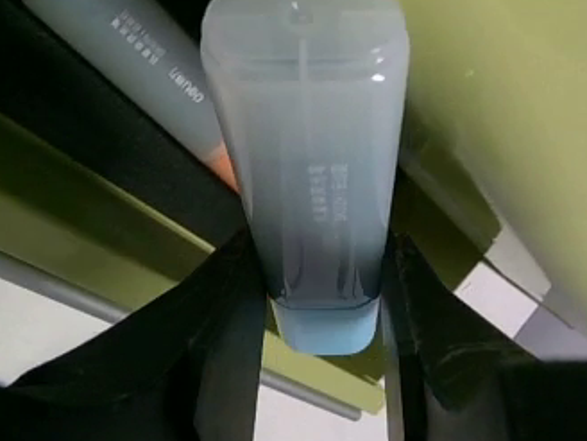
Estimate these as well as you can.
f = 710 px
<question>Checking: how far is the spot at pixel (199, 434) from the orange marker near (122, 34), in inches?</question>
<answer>5.0in</answer>
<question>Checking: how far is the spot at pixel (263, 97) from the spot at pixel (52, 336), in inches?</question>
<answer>11.6in</answer>
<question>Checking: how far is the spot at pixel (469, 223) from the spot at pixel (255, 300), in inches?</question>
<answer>3.7in</answer>
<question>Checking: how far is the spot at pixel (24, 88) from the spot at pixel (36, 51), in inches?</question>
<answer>0.4in</answer>
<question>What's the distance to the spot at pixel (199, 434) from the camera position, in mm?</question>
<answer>81mm</answer>
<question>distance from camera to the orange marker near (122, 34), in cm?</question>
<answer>18.0cm</answer>
